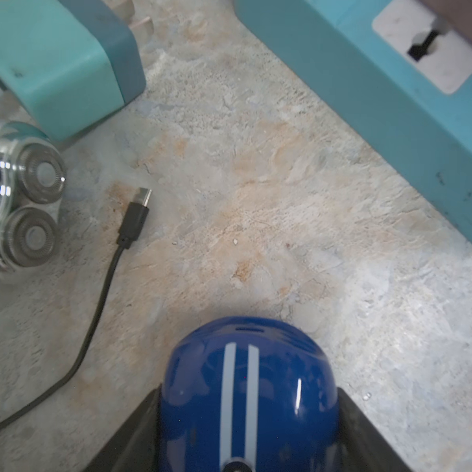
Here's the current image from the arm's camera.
[INFO] the teal charger at column 54, row 61 forward distance from tips along the tool axis: 0.044 m.
[INFO] the dark shaver at column 5, row 196 L-R distance from jaws: Left by 0.081 m.
[INFO] gripper-frame offset to the glossy blue electric shaver at column 250, row 388: Right by 0.000 m, then up by 0.025 m, then back by 0.016 m.
[INFO] wrist frame vert delta from the gripper axis to the dark shaver at column 5, row 196: Up by 0.063 m.
